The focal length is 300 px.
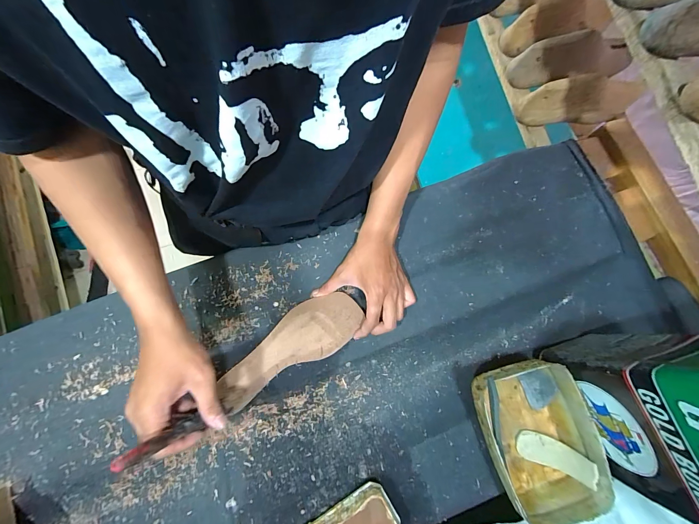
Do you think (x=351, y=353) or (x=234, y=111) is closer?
(x=234, y=111)

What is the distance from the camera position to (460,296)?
47.4 centimetres

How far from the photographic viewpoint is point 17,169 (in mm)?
1054

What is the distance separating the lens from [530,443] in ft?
1.36

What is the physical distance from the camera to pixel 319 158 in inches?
11.44

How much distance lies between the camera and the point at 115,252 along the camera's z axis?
0.32 m

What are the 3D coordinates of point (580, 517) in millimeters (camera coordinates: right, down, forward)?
(274, 303, 360)

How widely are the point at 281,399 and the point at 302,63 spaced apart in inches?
16.68

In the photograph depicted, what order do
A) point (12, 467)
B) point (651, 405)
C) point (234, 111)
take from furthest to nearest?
point (12, 467)
point (651, 405)
point (234, 111)

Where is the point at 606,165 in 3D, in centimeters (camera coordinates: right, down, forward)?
(43.8, -16.4, 51.7)

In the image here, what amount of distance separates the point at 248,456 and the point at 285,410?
81 mm

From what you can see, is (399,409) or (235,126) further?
(399,409)

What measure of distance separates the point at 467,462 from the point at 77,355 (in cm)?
58.3

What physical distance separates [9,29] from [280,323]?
37.2 cm

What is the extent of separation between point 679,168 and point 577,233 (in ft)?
1.57

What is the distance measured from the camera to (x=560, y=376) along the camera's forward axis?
1.315 ft

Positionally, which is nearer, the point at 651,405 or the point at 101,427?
the point at 651,405

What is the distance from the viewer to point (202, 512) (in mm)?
420

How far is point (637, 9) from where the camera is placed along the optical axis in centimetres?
35.8

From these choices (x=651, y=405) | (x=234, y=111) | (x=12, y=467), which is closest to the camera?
(x=234, y=111)

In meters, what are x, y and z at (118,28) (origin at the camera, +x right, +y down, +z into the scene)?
(-0.118, -0.119, 0.155)

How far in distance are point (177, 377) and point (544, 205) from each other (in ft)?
1.89

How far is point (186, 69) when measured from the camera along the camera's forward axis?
185 millimetres
